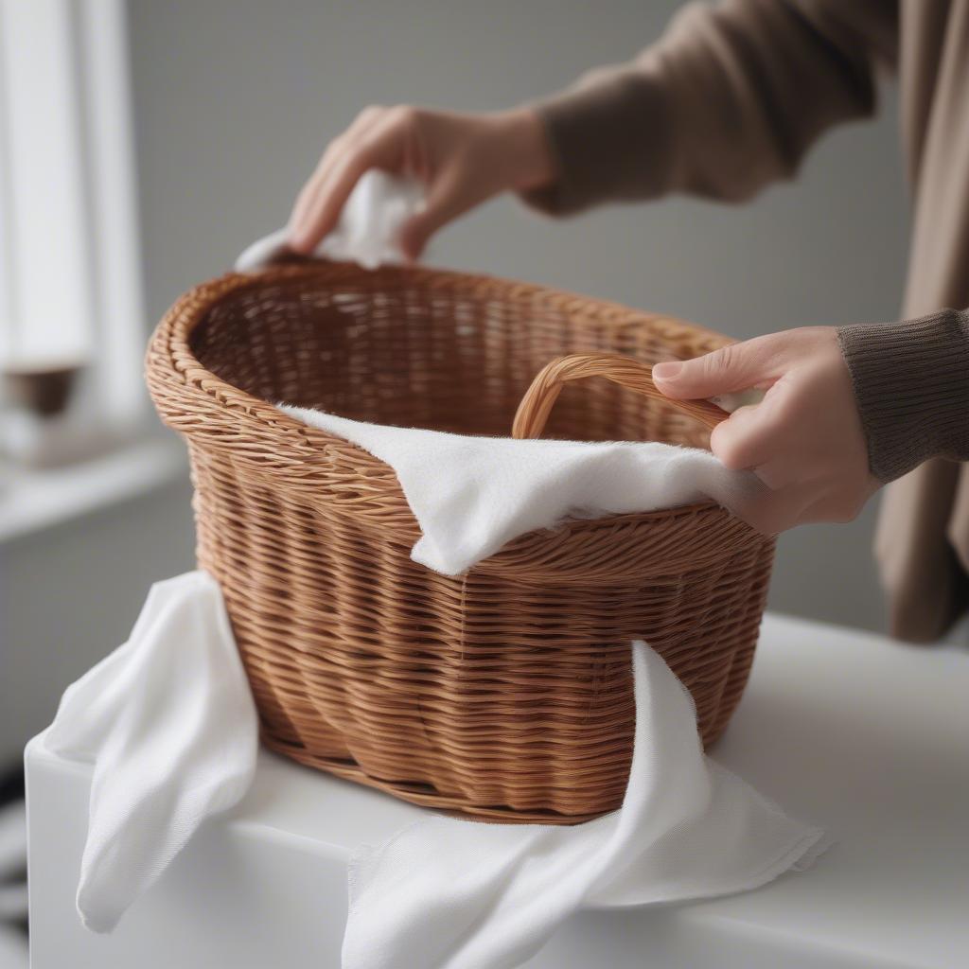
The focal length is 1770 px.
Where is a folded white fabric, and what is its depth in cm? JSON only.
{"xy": [528, 483], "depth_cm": 103.8}
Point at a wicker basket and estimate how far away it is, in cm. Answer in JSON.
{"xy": [351, 534], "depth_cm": 115.6}
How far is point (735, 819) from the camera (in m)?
1.179
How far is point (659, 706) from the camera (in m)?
1.127
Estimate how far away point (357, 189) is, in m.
1.550
